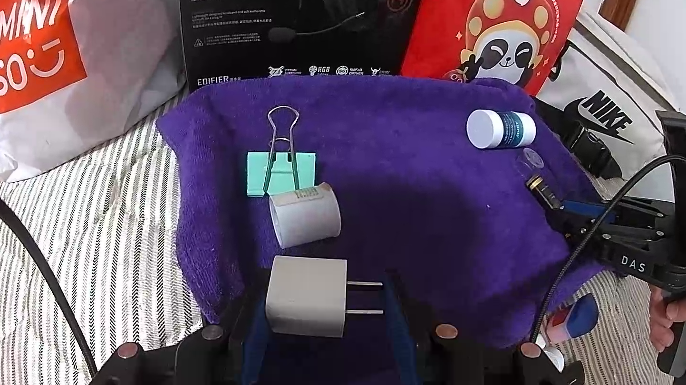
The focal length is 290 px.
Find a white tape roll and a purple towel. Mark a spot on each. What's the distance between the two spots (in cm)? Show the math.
White tape roll: at (305, 214), depth ≈ 14.1 cm
Purple towel: at (428, 181), depth ≈ 20.4 cm
Gap in the image plane ≈ 8.6 cm
Depth gap = 20.4 − 14.1 = 6.3 cm
Distance = √(gap in the image plane² + depth gap²) = √(8.6² + 6.3²) = 10.7 cm
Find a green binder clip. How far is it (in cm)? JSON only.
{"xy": [281, 171], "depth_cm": 17.0}
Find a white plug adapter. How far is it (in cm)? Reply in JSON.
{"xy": [306, 295], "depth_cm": 9.9}
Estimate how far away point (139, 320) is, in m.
0.123
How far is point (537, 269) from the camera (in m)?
0.169
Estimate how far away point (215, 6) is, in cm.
17.5
